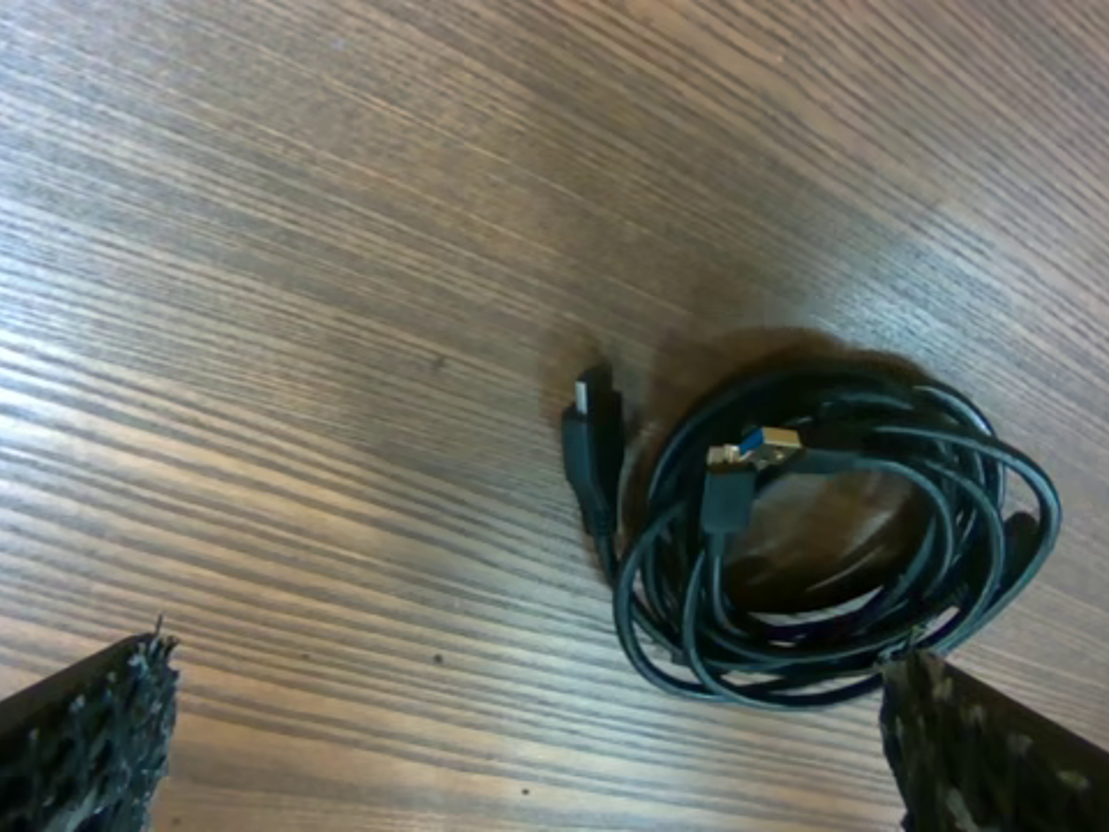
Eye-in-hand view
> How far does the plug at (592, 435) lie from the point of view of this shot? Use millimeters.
202
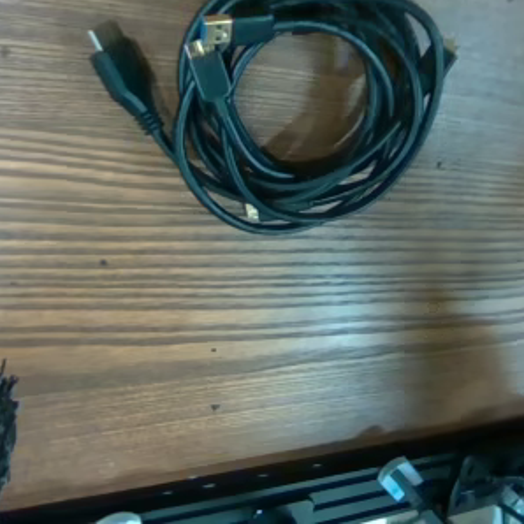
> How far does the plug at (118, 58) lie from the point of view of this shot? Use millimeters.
245
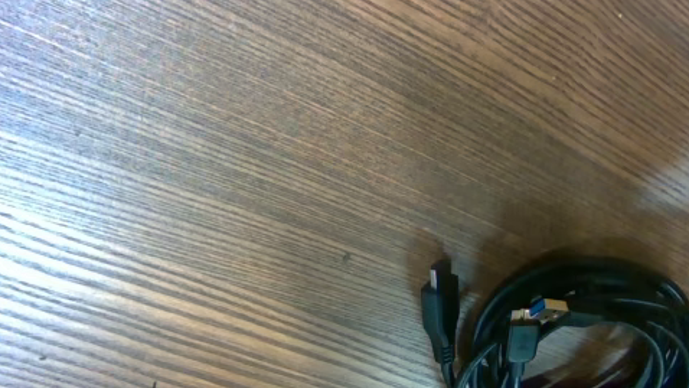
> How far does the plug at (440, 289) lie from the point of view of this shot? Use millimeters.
207
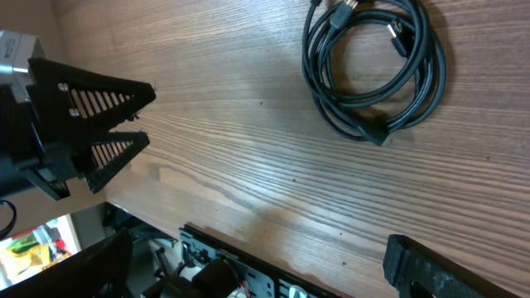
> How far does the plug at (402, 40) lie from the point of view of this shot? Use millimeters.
226
